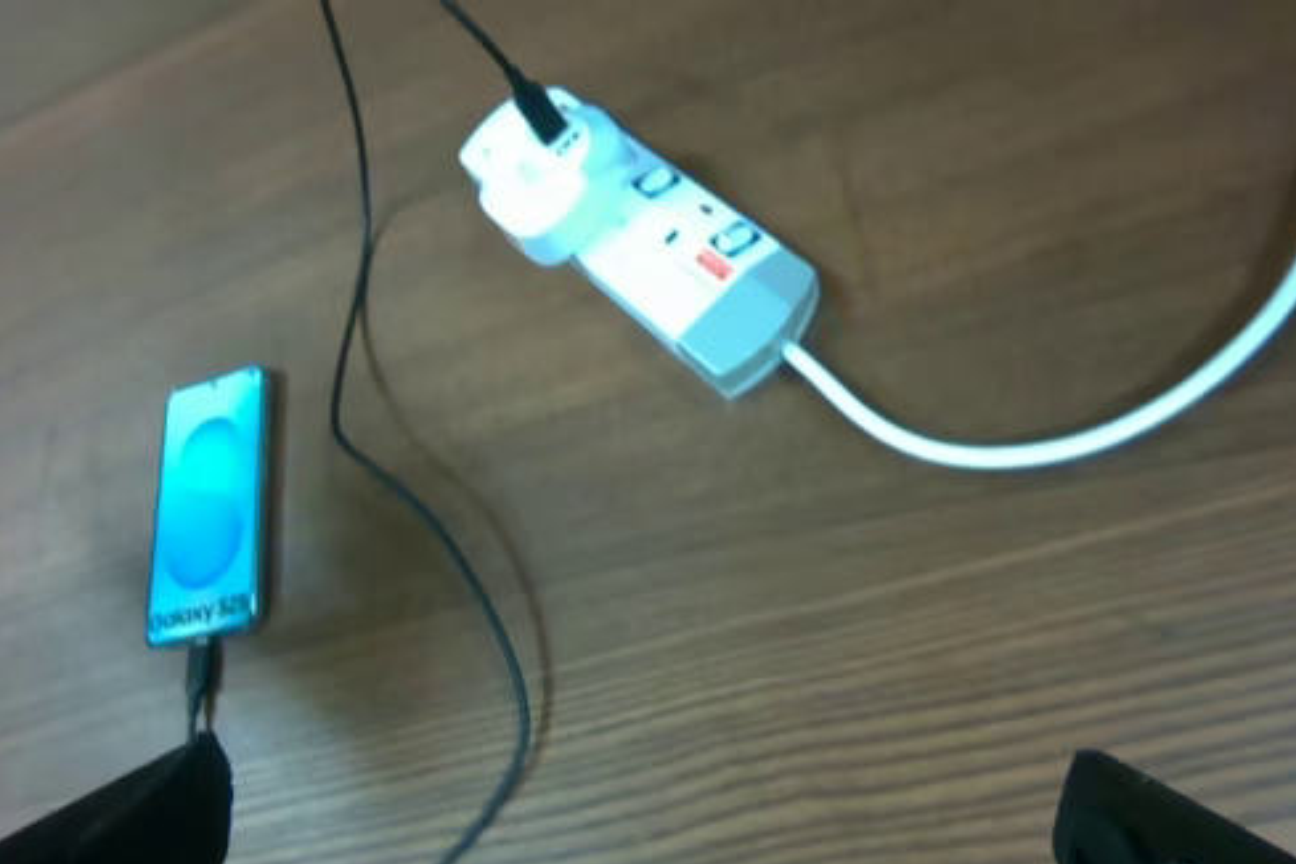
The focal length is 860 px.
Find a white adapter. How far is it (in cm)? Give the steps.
Position in the image: (594, 208)
Edges: (599, 286), (682, 172)
Apparent size = sqrt((682 - 599)^2 + (286 - 172)^2) = 141 px
Real size ≈ 6.9 cm
Distance from the camera = focal length * real size / apparent size = 860 * 6.9 / 141 = 42.1 cm
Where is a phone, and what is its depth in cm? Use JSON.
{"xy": [208, 605], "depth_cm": 42.5}
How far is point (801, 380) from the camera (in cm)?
37.4
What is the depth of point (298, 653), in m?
0.409
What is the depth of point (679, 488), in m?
0.375
